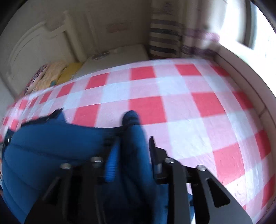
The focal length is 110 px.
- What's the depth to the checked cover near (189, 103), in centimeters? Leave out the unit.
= 16.4
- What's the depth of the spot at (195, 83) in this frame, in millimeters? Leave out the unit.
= 190
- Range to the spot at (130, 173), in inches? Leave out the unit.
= 3.3
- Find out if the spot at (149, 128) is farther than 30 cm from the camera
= No
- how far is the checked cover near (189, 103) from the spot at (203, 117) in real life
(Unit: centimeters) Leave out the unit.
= 3.4
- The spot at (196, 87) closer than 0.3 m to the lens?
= Yes
